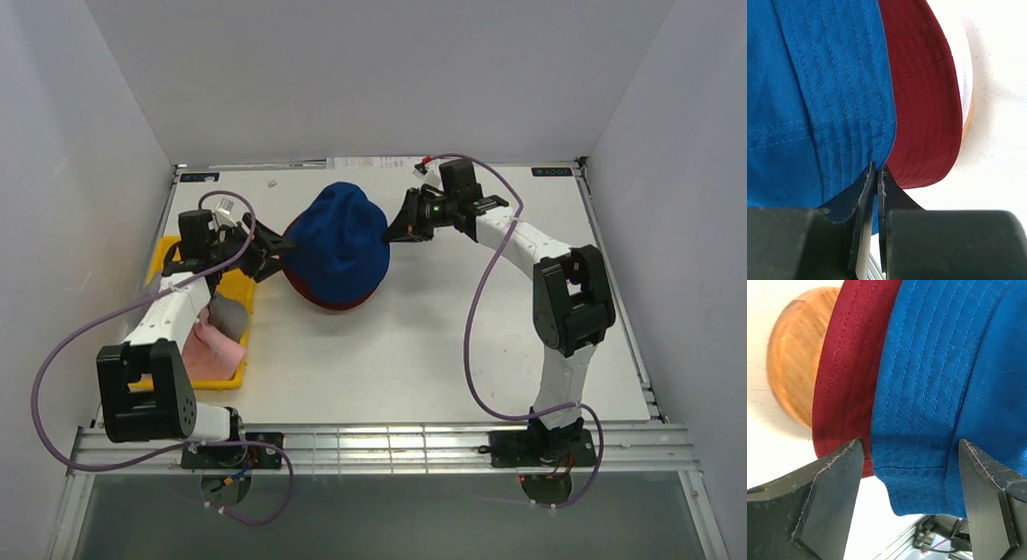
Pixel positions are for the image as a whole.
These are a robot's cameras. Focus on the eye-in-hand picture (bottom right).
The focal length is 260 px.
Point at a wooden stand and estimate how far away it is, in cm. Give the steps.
Position in the image: (792, 360)
Edge pixels: (784, 410), (809, 290)
Apparent size = √((809 - 784)² + (410 - 290)²) = 123 px
Real size ≈ 11.3 cm
Depth = focal length · real size / apparent size = 260 · 11.3 / 123 = 23.9 cm
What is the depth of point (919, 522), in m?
0.623
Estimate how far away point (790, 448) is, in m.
0.268
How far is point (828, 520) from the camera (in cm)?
9.4
